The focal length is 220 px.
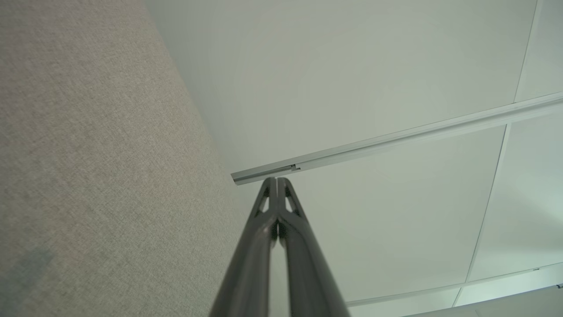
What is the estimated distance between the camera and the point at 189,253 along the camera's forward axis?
25.5 centimetres

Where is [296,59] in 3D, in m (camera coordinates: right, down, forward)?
(0.043, -0.315, 0.628)

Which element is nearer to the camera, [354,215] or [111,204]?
[111,204]

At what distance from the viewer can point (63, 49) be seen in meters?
0.16

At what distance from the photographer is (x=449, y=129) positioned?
0.75 meters

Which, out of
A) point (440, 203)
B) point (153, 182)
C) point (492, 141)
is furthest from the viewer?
point (440, 203)

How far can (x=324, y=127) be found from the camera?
73.9 cm

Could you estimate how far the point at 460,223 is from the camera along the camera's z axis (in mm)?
1004

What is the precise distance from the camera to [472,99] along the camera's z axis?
69.9cm

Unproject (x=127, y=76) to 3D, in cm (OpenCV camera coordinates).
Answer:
(-17.2, -10.0, 23.2)

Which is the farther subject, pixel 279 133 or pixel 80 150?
pixel 279 133

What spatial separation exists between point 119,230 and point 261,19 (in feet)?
1.99

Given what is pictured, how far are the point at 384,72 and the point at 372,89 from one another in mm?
56

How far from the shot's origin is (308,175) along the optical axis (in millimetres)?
843

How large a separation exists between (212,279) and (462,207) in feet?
3.73

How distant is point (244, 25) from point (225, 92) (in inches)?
7.56

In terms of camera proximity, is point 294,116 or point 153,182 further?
point 294,116

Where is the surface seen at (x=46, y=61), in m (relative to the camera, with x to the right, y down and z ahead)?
(-0.177, -0.079, 0.149)

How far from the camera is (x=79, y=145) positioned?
0.16 m

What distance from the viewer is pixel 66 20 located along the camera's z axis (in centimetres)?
17.3

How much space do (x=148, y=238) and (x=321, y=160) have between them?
2.209ft

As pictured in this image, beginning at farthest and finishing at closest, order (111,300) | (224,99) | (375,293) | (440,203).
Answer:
(375,293) > (440,203) > (224,99) > (111,300)

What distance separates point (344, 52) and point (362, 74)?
0.09 metres
